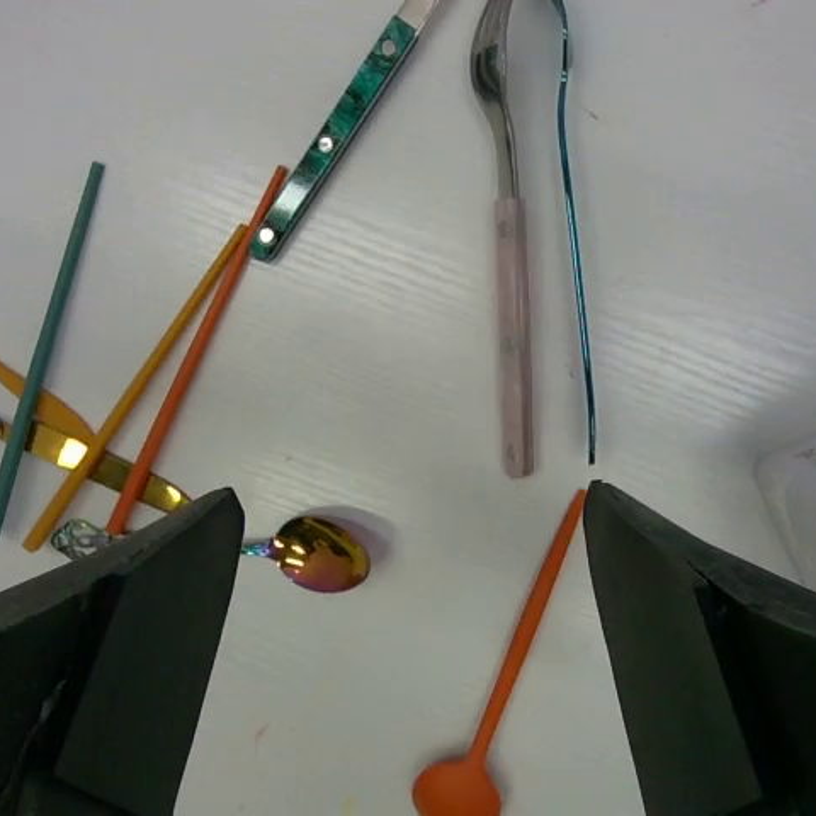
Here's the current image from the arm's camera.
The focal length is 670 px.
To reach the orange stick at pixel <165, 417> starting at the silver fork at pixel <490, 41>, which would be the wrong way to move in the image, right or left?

Right.

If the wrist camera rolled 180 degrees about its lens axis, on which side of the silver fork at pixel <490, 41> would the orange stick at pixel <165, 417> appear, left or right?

Right.

